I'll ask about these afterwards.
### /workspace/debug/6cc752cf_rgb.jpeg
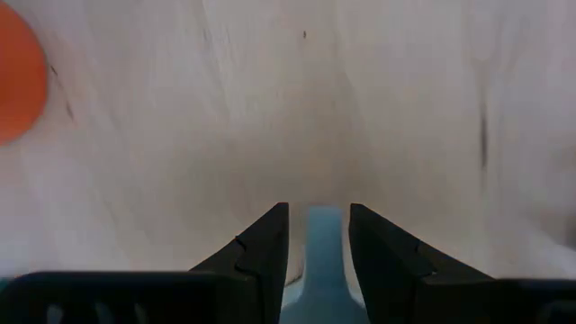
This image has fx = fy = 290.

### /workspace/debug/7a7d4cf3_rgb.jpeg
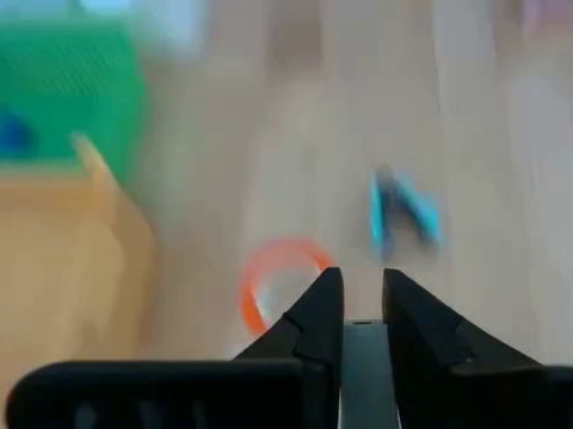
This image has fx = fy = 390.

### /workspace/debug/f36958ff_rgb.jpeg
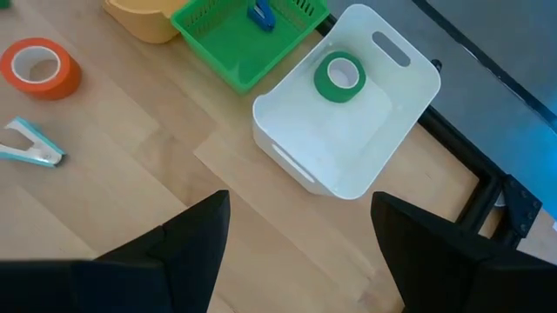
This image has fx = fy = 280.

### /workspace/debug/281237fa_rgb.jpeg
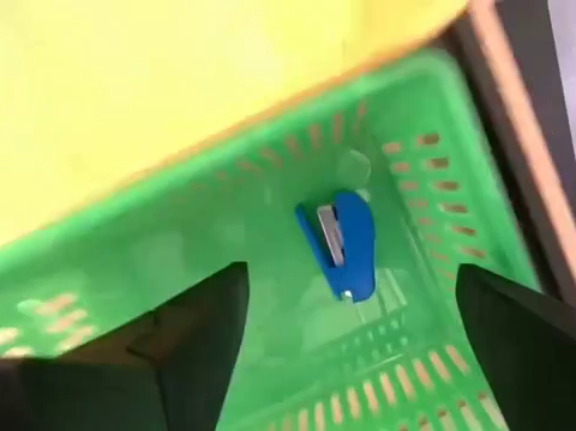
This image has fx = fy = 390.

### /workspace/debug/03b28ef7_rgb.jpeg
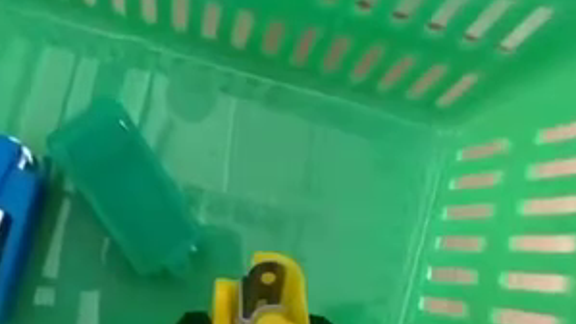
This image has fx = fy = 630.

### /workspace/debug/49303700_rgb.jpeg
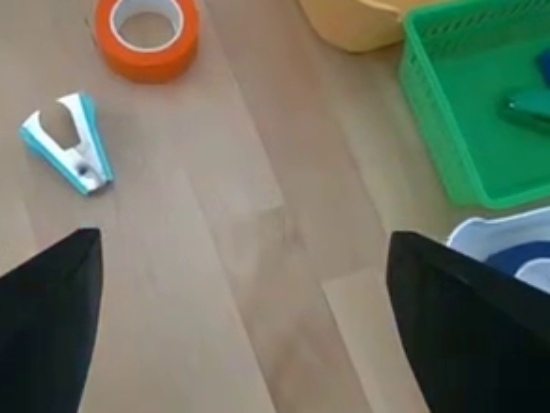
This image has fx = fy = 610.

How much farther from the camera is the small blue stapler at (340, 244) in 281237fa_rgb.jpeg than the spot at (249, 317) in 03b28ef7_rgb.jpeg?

4.8 centimetres.

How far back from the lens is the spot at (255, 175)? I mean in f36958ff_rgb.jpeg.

33.6 centimetres.

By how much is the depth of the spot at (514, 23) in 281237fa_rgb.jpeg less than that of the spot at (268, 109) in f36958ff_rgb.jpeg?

20.7 centimetres.

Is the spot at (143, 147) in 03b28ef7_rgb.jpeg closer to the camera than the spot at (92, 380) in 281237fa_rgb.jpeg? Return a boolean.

False

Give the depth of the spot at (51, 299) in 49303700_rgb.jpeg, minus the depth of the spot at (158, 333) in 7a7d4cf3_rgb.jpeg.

-18.2 centimetres.

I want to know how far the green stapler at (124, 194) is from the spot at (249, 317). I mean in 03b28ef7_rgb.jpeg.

5.0 centimetres.

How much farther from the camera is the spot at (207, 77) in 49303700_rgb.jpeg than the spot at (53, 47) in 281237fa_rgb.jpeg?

21.6 centimetres.

